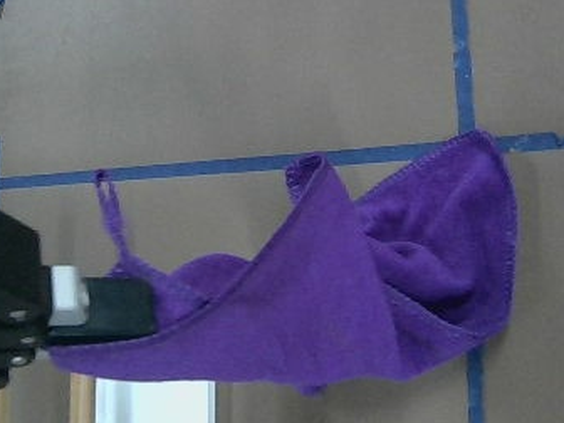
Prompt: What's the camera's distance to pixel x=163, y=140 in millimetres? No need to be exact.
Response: 568

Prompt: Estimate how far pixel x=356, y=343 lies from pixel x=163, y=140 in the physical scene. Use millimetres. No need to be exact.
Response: 263

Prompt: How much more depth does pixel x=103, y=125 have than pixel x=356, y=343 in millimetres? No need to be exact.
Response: 233

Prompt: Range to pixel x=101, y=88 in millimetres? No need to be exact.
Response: 600

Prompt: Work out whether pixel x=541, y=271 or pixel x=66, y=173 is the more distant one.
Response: pixel x=66, y=173

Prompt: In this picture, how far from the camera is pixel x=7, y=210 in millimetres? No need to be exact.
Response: 643

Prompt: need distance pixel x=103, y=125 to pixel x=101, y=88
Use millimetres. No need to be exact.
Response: 30

